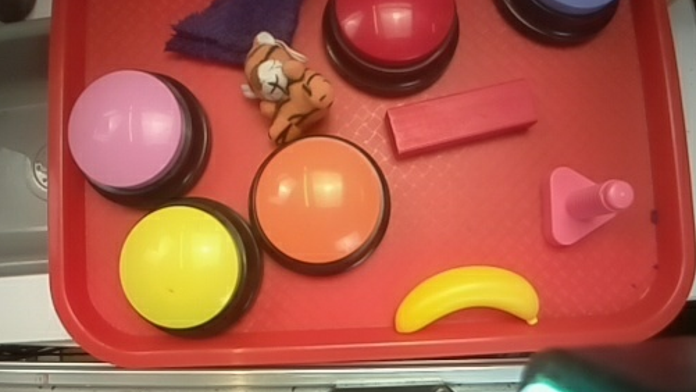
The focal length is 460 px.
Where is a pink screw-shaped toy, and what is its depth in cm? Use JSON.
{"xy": [581, 200], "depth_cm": 26.3}
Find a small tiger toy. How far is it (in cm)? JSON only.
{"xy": [284, 88], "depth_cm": 26.1}
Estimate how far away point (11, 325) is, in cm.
28.3
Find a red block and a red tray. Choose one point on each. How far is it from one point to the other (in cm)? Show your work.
Red block: pixel (463, 117), depth ≈ 28.1 cm
Red tray: pixel (650, 129), depth ≈ 29.4 cm
Offset in the image plane ≈ 13.1 cm
Depth offset = 29.4 − 28.1 = 1.3 cm
Total distance = √(offset in the image plane² + depth offset²) = √(13.1² + 1.3²) = 13.2 cm
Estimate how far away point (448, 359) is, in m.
0.279
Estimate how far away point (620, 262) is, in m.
0.292
